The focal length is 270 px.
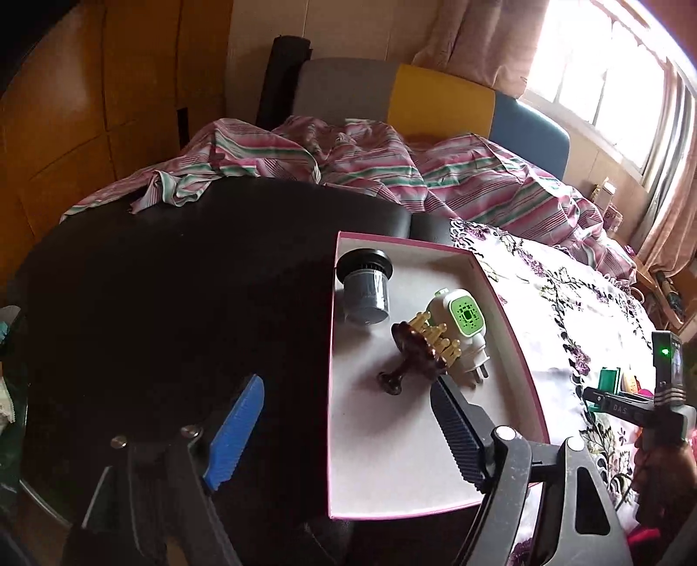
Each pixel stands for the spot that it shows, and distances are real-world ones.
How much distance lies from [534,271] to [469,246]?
0.477 ft

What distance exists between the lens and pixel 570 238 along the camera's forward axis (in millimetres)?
503

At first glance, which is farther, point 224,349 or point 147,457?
point 224,349

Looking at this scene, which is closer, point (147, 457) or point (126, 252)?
point (147, 457)

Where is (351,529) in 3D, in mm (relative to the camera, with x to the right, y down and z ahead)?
(4, 164, 144)

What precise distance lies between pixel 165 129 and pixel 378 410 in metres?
1.217

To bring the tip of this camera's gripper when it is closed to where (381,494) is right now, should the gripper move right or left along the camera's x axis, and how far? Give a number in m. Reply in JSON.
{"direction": "right", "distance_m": 0.026}

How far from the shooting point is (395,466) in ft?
0.572

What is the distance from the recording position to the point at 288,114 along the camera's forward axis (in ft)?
2.869

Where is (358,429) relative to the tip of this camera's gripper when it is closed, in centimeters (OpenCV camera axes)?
(1.0, 6.3, 6.2)

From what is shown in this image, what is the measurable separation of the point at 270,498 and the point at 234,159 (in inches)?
24.11

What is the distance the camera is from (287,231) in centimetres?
37.7

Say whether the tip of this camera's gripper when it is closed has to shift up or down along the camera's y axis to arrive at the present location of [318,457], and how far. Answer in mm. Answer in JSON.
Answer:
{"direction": "down", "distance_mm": 83}

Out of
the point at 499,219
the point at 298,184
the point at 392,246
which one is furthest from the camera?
the point at 499,219

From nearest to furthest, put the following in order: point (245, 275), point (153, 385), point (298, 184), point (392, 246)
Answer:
point (153, 385) → point (245, 275) → point (392, 246) → point (298, 184)

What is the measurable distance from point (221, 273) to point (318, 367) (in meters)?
0.173

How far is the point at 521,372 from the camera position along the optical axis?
0.219 metres

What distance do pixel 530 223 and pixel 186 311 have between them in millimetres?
740

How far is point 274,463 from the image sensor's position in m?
0.173

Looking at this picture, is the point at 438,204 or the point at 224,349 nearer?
the point at 224,349

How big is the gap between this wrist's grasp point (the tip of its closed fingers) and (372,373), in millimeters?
104

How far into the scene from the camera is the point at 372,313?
238 mm

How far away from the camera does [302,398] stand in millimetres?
214

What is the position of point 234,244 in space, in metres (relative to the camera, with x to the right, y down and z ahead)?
(-0.156, -0.084, 0.345)

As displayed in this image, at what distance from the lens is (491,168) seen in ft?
2.006

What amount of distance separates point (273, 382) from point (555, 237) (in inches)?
27.60

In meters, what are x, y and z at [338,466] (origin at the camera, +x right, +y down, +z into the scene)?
(-0.005, 0.118, 0.171)
